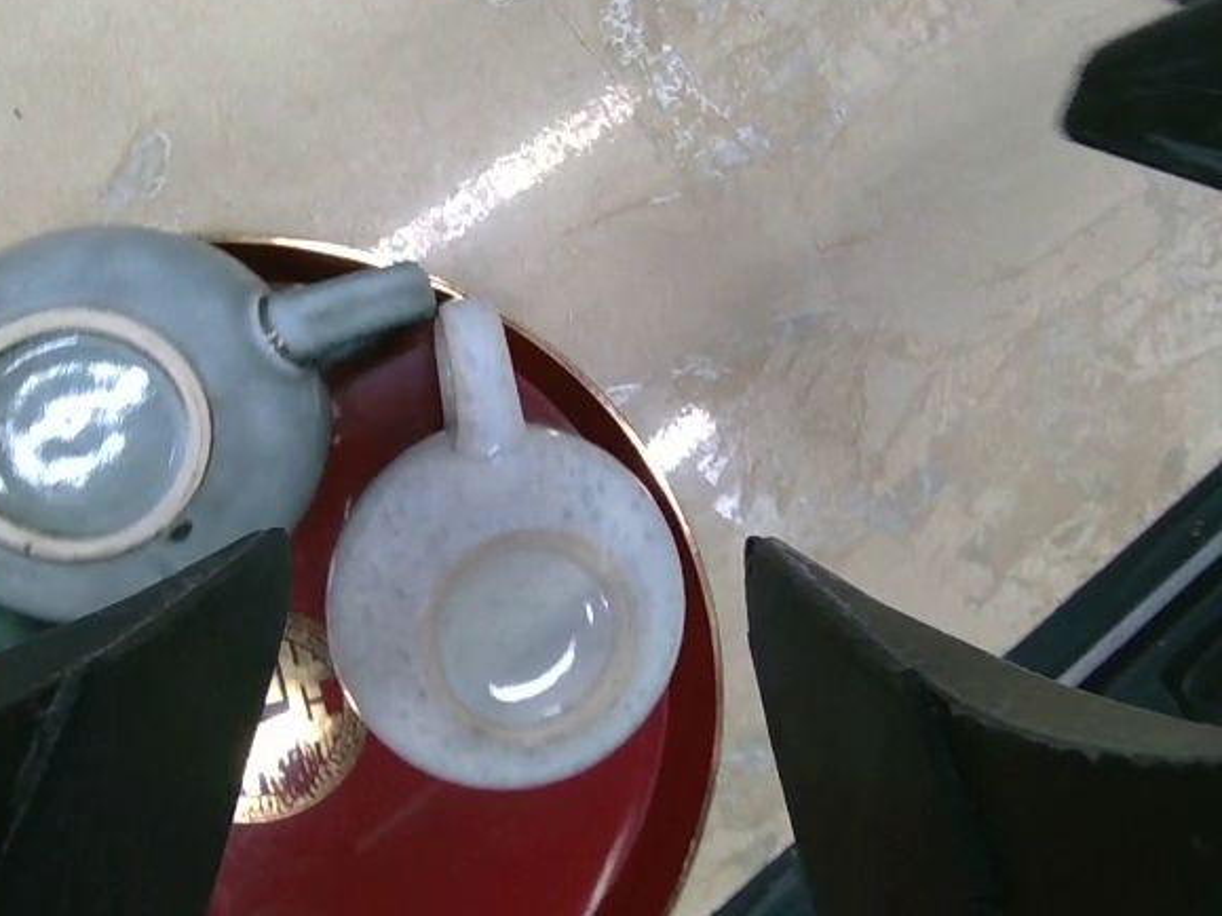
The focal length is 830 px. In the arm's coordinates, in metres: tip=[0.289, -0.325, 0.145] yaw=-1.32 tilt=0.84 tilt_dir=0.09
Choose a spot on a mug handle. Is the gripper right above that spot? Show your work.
Mug handle: at (478, 389)
Going straight down, the gripper lands at: (490, 517)
Gap right in the picture: about -0.002 m
Gap up in the picture: about 0.030 m
Picture right, in the arm's axes = (cos(yaw), sin(yaw)) = (cos(-1.32), sin(-1.32)) = (0.248, -0.969)
Picture up, in the arm's axes = (-sin(yaw), cos(yaw)) = (0.969, 0.248)
Move = gap right * picture right + gap up * picture up = -0.002 * (0.248, -0.969) + 0.030 * (0.969, 0.248) = (0.029, 0.009) m
Target = tip + move = (0.289, -0.325) + (0.029, 0.009) = (0.318, -0.316) m
Length of the move = sqrt(0.029^2 + 0.009^2) = 0.030 m
Lined up (within 0.02 m)? 0.030 >= 0.02, so no
